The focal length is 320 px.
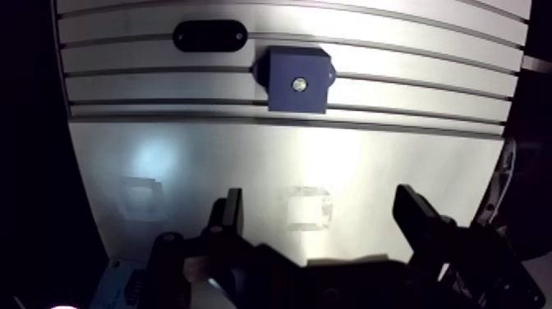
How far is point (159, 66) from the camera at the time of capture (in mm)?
433

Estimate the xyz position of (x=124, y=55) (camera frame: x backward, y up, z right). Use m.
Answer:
(-0.424, 0.154, -0.210)

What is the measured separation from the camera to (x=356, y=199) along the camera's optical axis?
1.757 feet

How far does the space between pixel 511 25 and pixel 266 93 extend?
445mm

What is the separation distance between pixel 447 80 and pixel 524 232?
6.924 feet

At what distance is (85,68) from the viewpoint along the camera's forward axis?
431 millimetres

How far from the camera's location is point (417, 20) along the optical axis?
1.306 ft

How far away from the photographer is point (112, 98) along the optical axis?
0.457 meters

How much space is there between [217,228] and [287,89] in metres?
0.284

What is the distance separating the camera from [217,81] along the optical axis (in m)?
0.447

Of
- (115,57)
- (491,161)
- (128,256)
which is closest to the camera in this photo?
(115,57)

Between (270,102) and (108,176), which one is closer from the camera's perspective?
(270,102)

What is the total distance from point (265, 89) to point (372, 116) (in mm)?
172

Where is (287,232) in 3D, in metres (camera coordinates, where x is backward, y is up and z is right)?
(-0.573, -0.139, 0.044)

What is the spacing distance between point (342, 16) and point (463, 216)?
0.475 m

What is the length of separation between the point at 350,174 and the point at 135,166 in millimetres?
360

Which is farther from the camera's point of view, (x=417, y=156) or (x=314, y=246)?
(x=314, y=246)

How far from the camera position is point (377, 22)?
0.399 m

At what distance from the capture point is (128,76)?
440mm

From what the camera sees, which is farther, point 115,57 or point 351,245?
point 351,245

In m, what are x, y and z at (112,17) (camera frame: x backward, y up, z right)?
(-0.394, 0.207, -0.225)

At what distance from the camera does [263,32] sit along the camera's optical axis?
41.2cm

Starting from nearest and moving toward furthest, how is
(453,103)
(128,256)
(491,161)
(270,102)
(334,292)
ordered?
(334,292), (270,102), (453,103), (491,161), (128,256)
